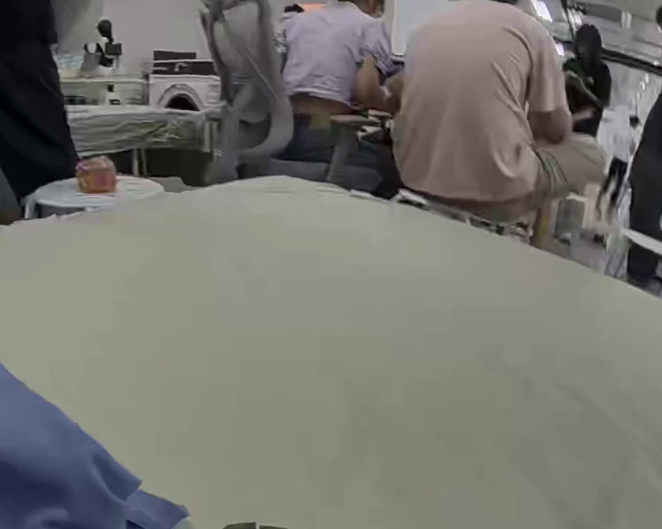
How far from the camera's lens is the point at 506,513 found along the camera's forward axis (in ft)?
0.767

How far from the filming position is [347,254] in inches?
24.81

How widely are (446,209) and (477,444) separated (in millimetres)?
979

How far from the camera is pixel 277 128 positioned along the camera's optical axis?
1.428 metres

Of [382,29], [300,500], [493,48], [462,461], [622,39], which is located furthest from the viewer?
[622,39]

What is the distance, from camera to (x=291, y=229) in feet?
2.317

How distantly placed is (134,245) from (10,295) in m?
0.197

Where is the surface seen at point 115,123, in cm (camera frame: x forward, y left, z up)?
(158.7, 79.8, 56.1)

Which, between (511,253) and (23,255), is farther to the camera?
(511,253)

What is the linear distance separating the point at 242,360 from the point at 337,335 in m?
0.099

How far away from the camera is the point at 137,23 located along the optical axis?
5357 mm

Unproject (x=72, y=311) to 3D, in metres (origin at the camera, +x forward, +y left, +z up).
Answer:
(0.372, 0.234, -0.038)

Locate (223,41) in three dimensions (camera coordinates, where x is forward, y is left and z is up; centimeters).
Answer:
(134.9, 31.9, 72.2)

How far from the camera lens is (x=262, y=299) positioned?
0.457m

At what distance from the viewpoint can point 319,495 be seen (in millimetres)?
229

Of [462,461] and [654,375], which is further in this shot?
[654,375]

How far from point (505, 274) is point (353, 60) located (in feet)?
3.607

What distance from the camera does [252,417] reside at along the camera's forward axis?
282 mm

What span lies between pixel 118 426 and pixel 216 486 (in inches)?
3.06

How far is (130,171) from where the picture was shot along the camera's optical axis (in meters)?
1.743

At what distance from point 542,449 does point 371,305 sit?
233 millimetres

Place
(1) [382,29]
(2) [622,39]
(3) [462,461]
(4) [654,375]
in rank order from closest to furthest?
(3) [462,461] < (4) [654,375] < (1) [382,29] < (2) [622,39]

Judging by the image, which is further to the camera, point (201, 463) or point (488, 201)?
point (488, 201)
